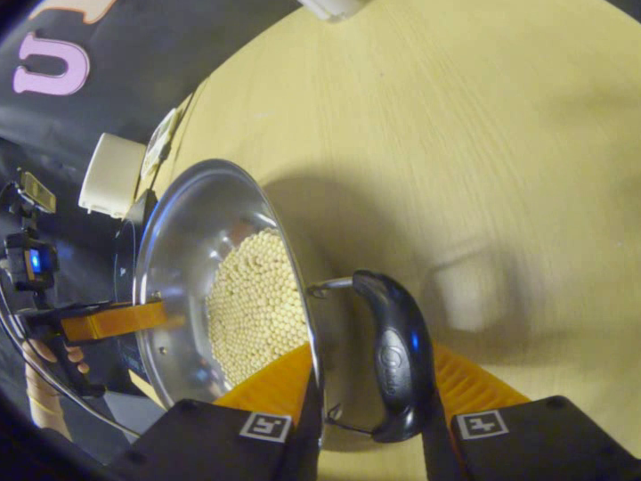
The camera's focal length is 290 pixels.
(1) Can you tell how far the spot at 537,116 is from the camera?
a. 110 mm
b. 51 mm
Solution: a
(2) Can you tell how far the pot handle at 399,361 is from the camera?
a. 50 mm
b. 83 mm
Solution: b
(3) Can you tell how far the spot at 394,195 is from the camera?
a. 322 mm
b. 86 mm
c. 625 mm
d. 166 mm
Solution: d
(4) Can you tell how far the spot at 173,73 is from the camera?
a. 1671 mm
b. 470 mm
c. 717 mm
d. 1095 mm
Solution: b
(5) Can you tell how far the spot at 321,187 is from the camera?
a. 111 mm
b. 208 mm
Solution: b
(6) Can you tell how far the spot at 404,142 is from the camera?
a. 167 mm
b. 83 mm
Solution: a
